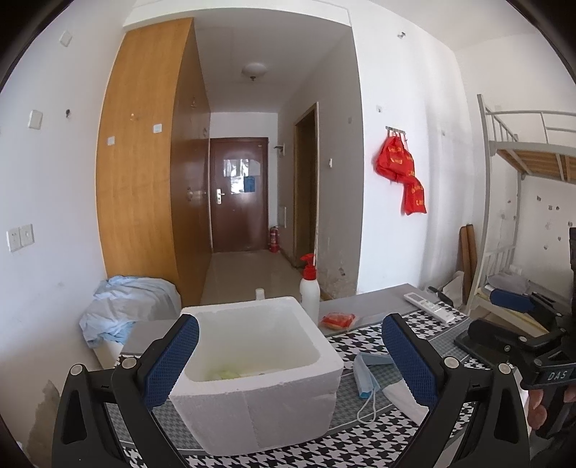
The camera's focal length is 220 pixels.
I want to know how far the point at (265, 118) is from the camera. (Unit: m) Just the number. 3.47
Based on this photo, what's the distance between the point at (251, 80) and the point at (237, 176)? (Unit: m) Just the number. 1.73
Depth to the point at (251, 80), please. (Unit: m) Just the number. 2.18
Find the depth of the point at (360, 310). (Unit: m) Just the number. 0.60
